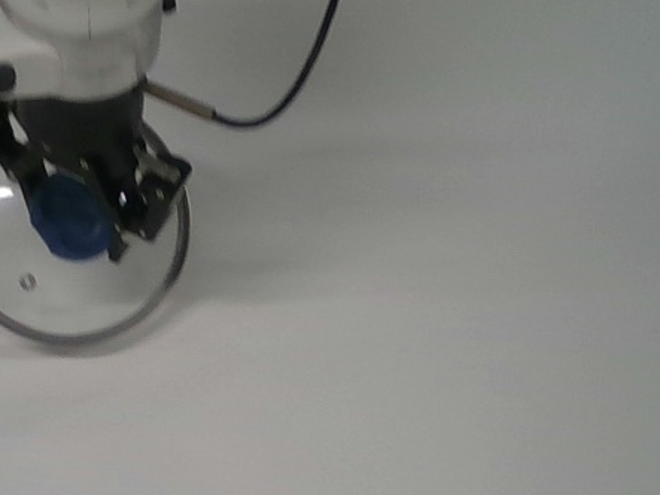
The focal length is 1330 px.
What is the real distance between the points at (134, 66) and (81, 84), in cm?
3.0
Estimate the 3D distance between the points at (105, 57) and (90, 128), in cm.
6.3
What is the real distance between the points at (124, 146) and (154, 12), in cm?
10.5
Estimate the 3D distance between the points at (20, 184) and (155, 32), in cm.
19.1
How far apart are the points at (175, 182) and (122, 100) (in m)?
0.074
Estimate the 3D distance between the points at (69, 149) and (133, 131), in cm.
4.1
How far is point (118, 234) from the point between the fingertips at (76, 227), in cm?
4.6
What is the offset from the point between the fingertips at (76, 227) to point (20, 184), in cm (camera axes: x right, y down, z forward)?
-3.4, -2.4, -2.3
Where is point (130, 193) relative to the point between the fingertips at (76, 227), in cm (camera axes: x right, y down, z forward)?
3.8, -1.4, -4.7
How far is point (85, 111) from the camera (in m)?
0.720
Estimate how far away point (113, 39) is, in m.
0.667
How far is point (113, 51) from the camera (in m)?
0.674
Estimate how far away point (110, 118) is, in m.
0.732
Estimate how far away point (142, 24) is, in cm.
67.2
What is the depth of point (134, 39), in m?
0.678
